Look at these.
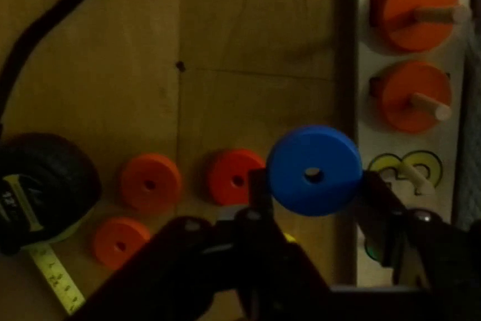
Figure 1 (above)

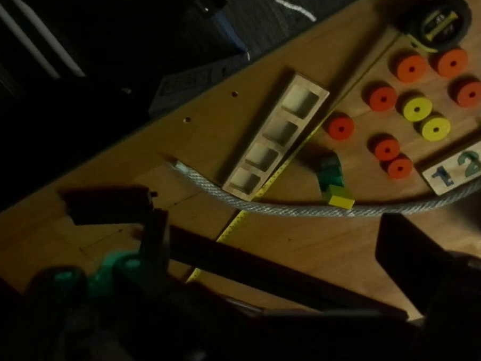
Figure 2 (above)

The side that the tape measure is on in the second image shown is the right.
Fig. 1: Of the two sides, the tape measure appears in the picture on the left.
